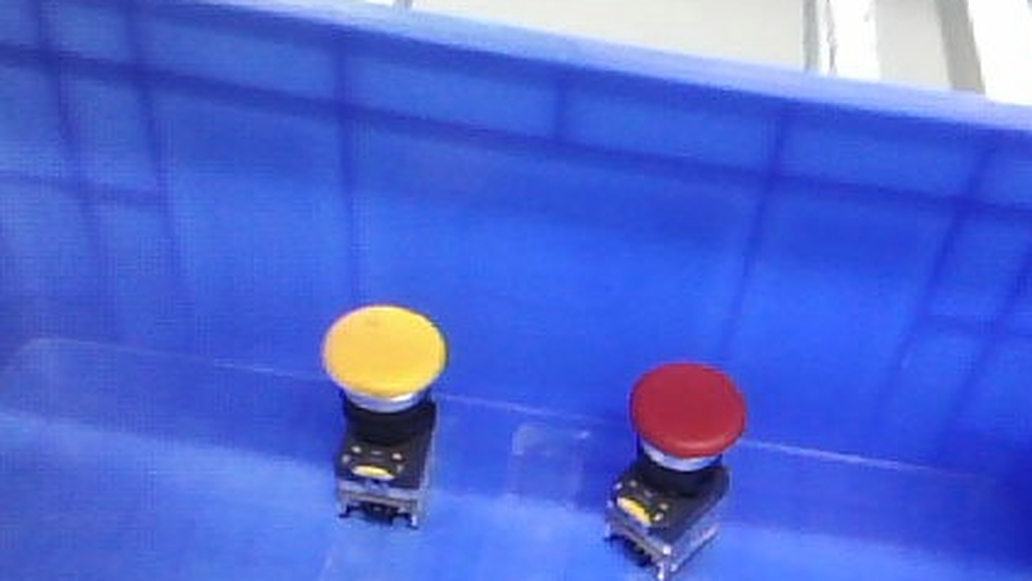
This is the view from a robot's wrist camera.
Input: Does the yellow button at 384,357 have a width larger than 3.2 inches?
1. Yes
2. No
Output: 2. No
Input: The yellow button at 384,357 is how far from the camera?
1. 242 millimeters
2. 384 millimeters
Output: 2. 384 millimeters
